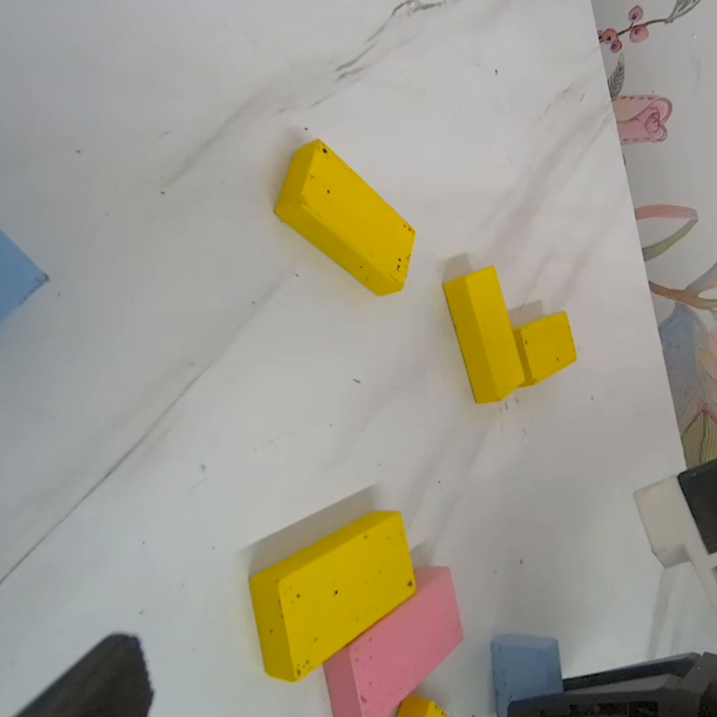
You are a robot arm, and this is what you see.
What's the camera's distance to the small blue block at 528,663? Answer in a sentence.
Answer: The camera sees the small blue block at 528,663 at a depth of 11.1 in.
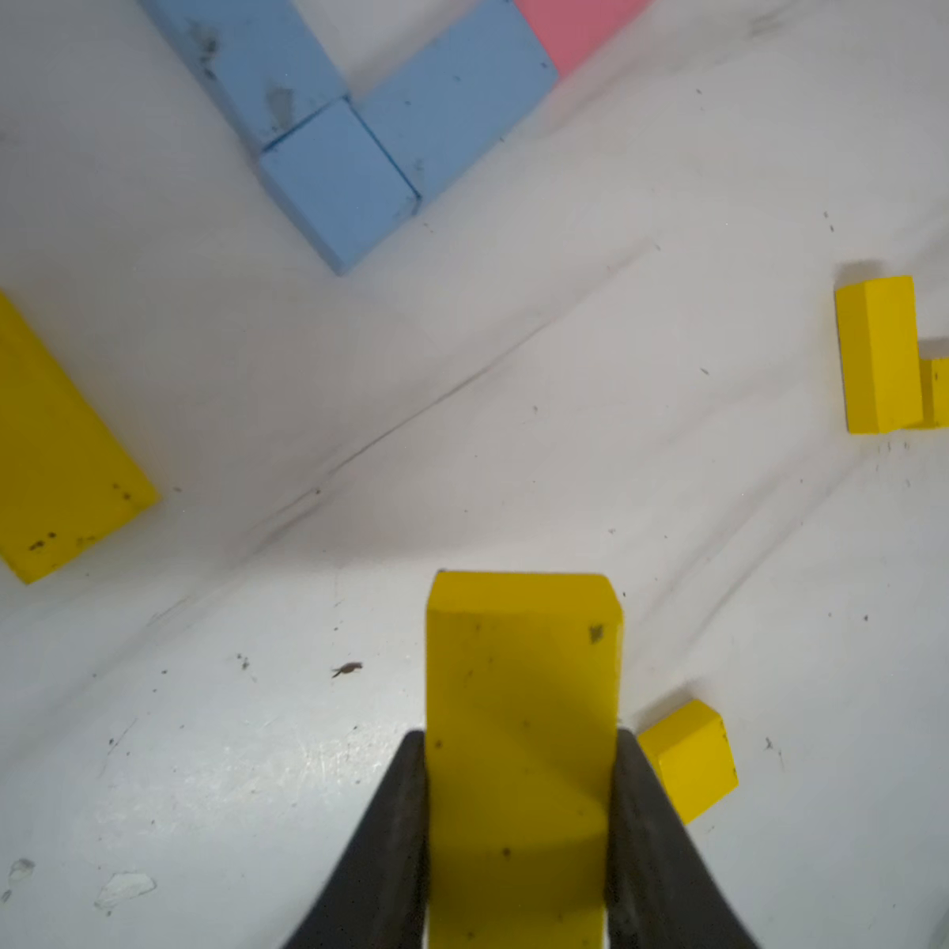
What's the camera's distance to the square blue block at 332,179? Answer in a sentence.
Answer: The camera sees the square blue block at 332,179 at a depth of 5.5 in.
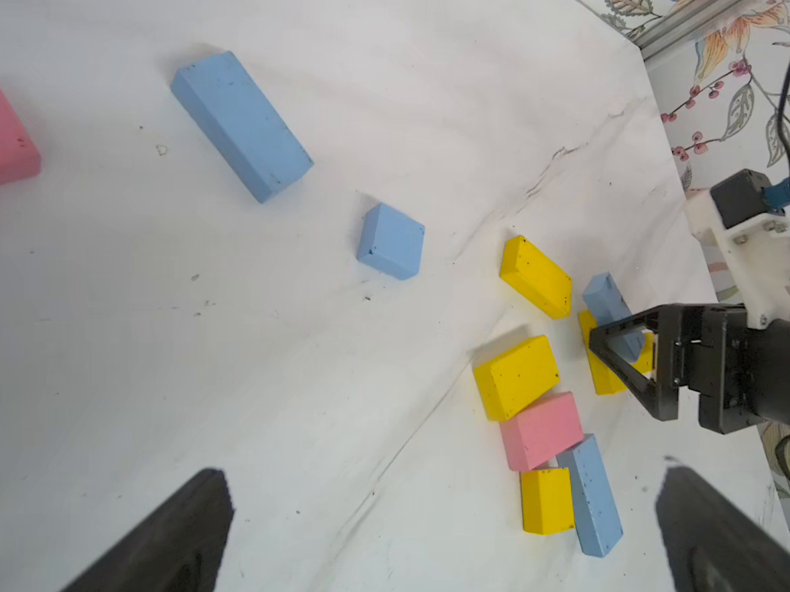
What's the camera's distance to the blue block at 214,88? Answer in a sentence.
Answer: The camera sees the blue block at 214,88 at a depth of 7.7 in.
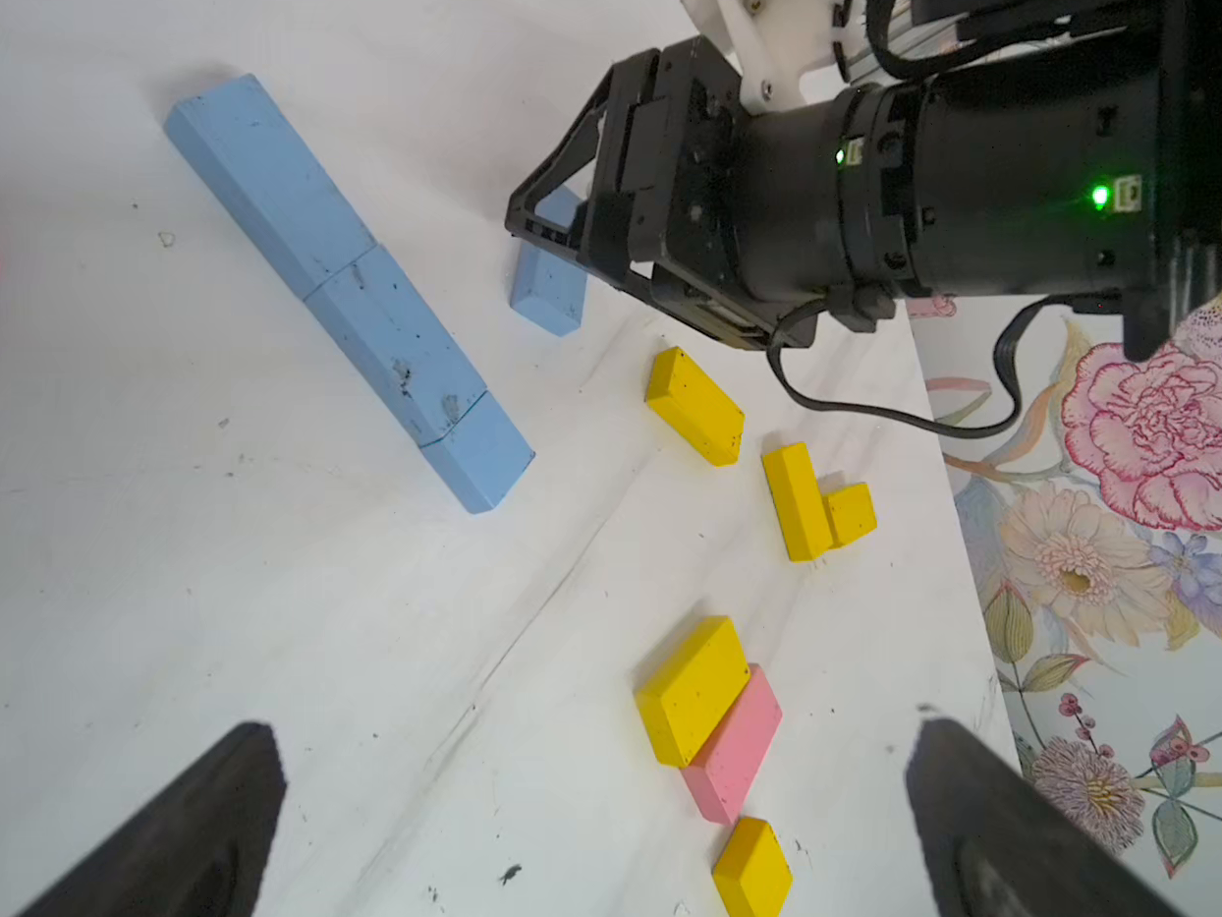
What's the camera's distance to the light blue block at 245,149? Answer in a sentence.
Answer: The camera sees the light blue block at 245,149 at a depth of 7.8 in.
